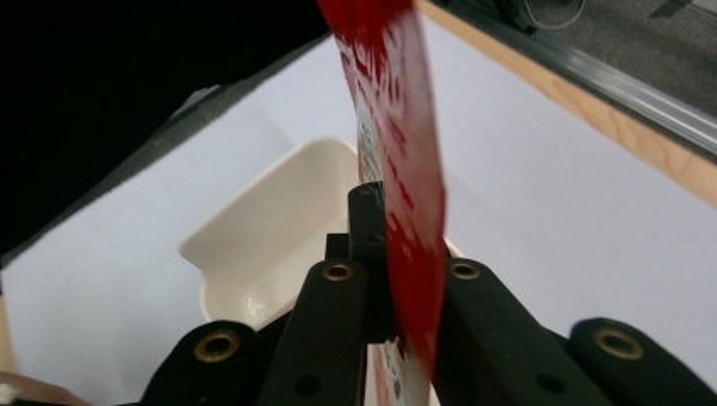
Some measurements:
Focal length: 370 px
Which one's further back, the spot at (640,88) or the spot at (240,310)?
the spot at (640,88)
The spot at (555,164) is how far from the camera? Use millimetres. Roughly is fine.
roughly 291 millimeters
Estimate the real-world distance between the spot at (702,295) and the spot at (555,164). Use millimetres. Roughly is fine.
roughly 123 millimeters
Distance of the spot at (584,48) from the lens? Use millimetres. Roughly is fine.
roughly 1179 millimeters
